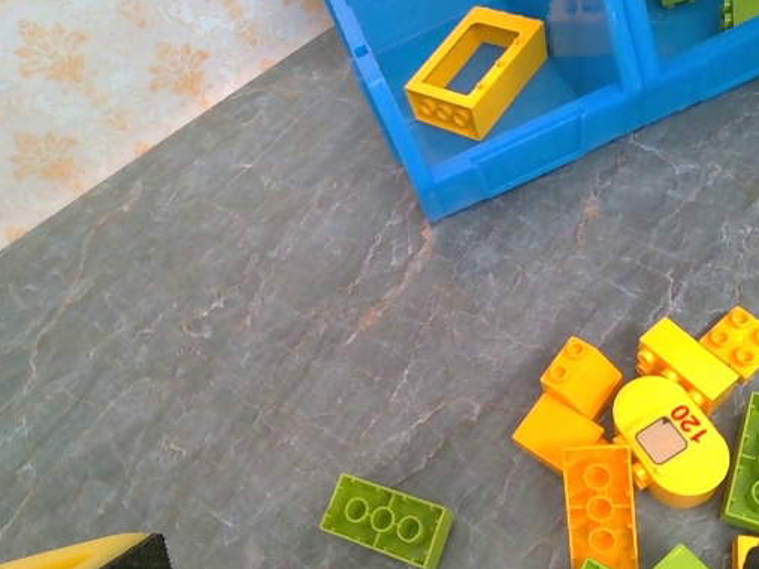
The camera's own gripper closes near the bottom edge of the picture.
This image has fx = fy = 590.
- For alignment with the blue bin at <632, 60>, how should the TCP move across and up or down in its own frame? No need to be exact.
- 4 inches to the right, 3 inches up.
- What's the approach distance from the fingertips to the lime green studded plastic brick at <393, 523>? No need to be exact.
- 7 inches.
- Would a 10 inches advance of the TCP along its approach vector fall short of the blue bin? True or false?
- True.
